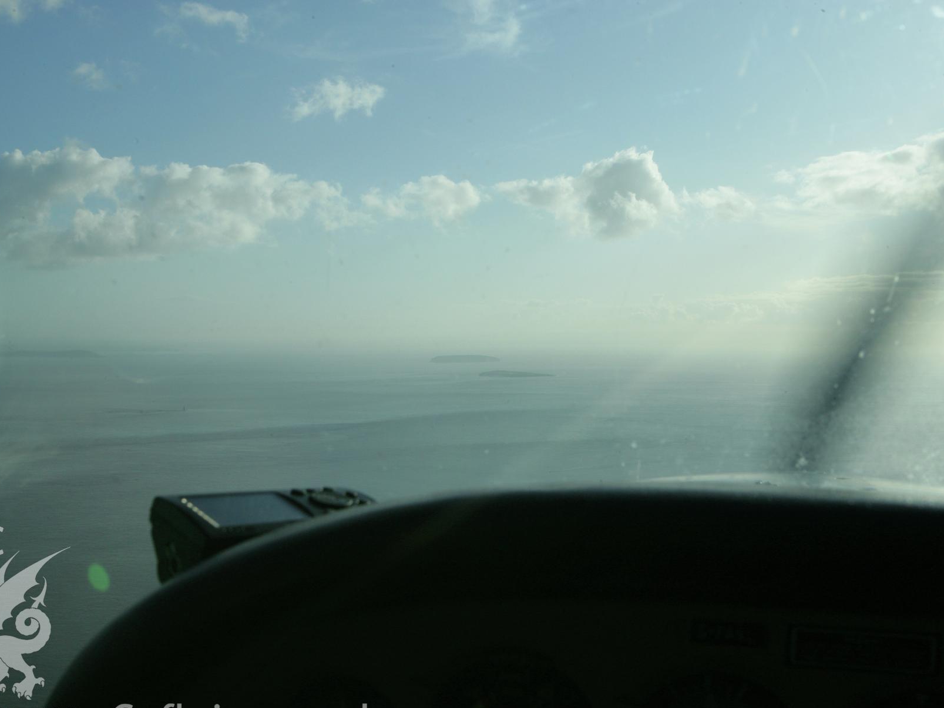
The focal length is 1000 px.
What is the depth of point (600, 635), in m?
0.465
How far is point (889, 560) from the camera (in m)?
0.437
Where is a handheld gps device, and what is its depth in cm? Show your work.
Position in the image: (232, 520)
Endpoints: (153, 540), (375, 500)
Size in pixels = √((375 − 153)² + (540 − 500)²) = 226 px
True size ≈ 13.5 cm
Depth = focal length × true size / size in pixels = 1000 × 13.5 / 226 = 59.7 cm
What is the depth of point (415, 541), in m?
0.436
